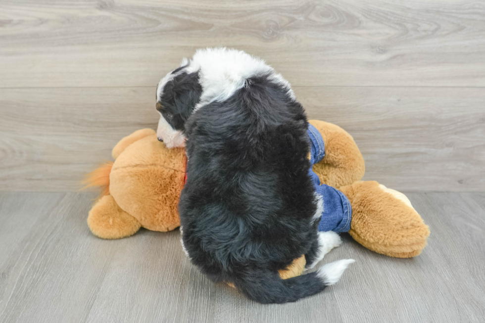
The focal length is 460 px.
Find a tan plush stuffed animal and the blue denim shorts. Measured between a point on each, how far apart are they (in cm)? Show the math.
Tan plush stuffed animal: at (164, 182), depth ≈ 64.4 cm
Blue denim shorts: at (327, 193), depth ≈ 61.5 cm
Difference across the image ≈ 22.2 cm
Depth difference = 64.4 - 61.5 = 2.9 cm
Straight-line distance = √(difference across the image² + depth difference²) = √(22.2² + 2.9²) = 22.4 cm
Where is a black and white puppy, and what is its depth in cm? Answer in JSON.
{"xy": [245, 174], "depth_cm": 50.9}
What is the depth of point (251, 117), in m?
0.513
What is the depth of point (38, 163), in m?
0.785
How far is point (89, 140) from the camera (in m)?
0.762
